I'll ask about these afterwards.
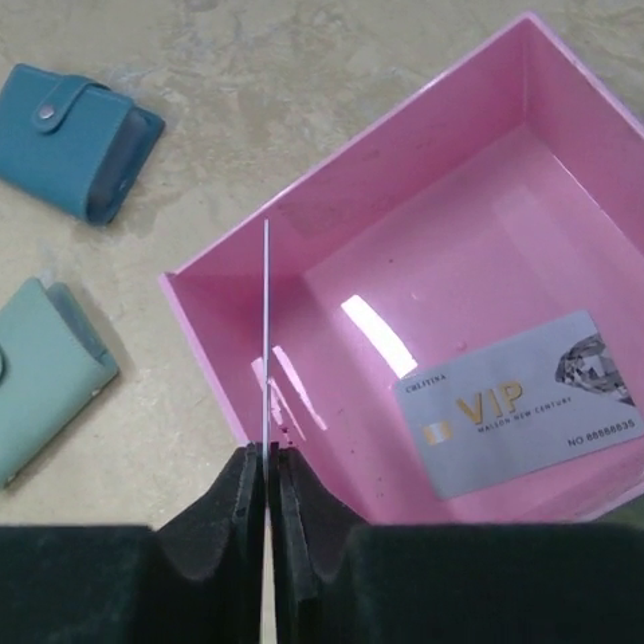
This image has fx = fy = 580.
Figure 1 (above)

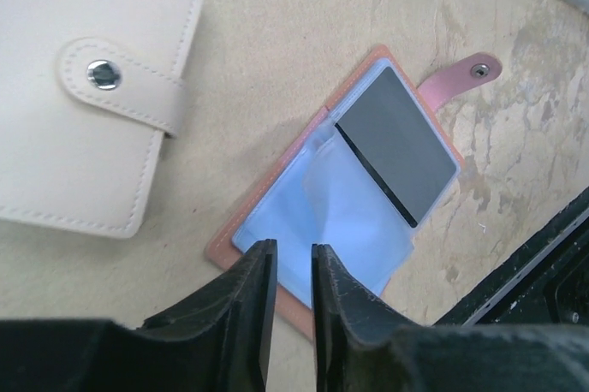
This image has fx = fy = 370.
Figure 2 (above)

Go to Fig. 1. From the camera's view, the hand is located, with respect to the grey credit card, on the left.
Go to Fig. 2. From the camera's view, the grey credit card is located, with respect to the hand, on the right.
